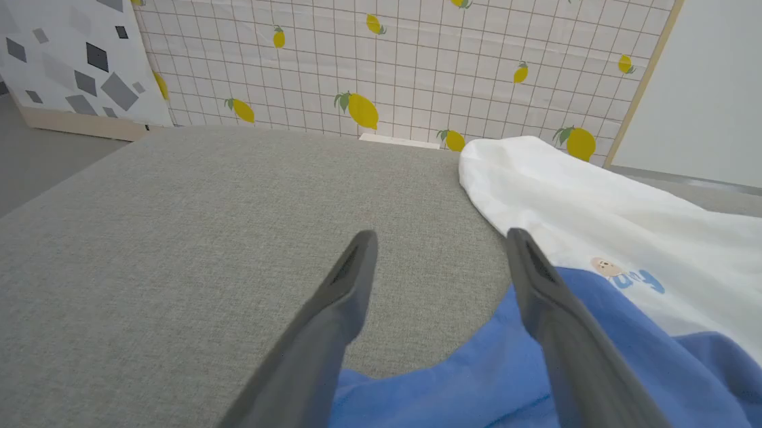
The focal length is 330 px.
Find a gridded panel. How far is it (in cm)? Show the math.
Pixel: (405, 51)
Edges: (160, 74), (650, 74)
Apparent span = 650 − 160 = 490 px
Real span ≈ 123.9 cm
Depth = focal length × real span / apparent span = 330 × 123.9 / 490 = 83.4 cm
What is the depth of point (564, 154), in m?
0.331
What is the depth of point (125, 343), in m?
0.168
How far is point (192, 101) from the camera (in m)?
0.901
